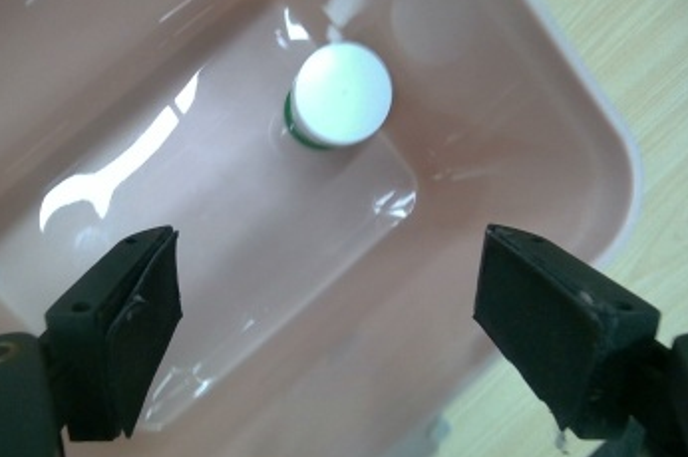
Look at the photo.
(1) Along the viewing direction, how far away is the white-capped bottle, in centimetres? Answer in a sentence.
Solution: It's 17.5cm away.
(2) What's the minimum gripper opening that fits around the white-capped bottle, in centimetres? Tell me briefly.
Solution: Around 4.2cm, I'd say.
